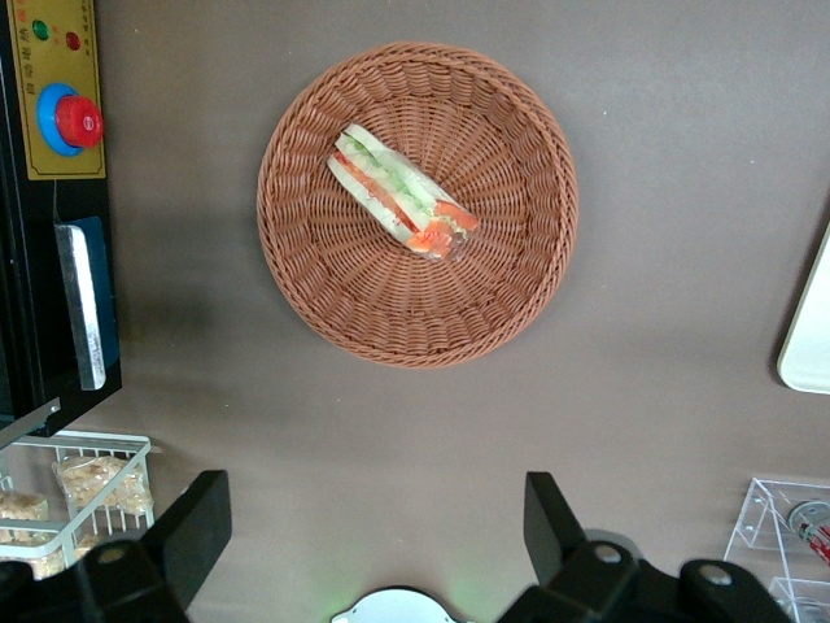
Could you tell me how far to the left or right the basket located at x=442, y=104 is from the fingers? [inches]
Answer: Looks like 1.4 in right.
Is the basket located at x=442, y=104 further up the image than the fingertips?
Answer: Yes.
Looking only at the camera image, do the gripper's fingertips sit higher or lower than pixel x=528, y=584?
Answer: The gripper's fingertips are higher in the camera image.
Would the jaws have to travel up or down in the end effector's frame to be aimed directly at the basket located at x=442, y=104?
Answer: Go up.
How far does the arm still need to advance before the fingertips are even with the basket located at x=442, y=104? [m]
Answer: Approximately 0.338 m.
